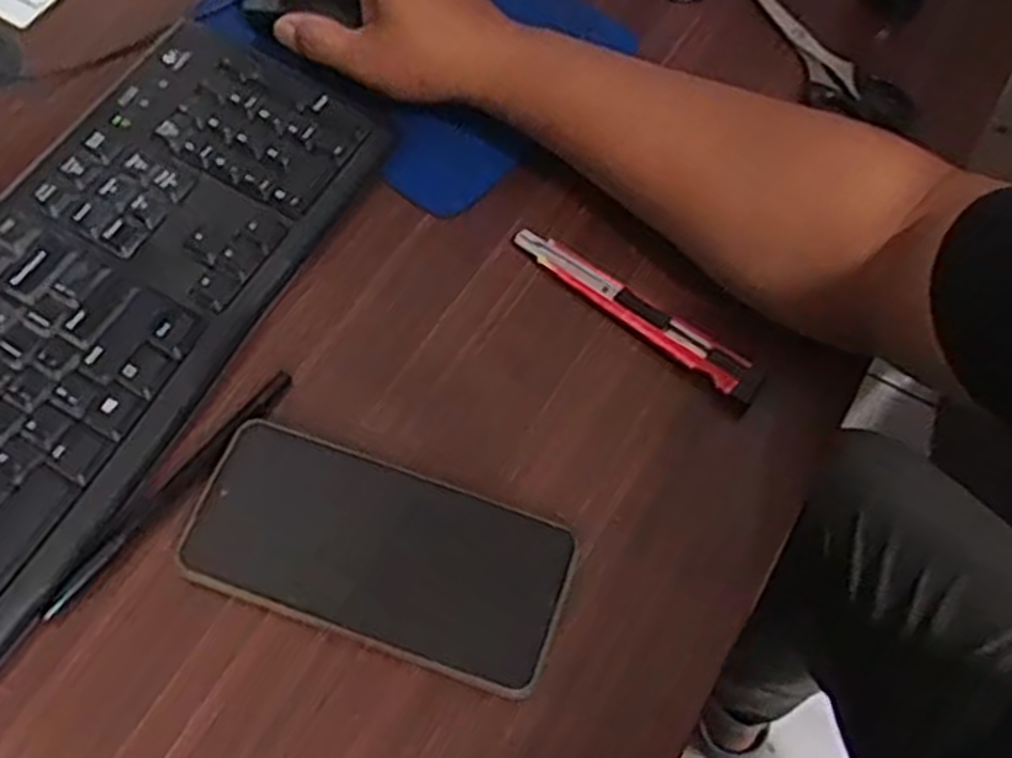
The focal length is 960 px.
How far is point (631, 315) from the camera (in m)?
0.478
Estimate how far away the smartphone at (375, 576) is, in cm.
42.1
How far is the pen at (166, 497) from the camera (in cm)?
43.7
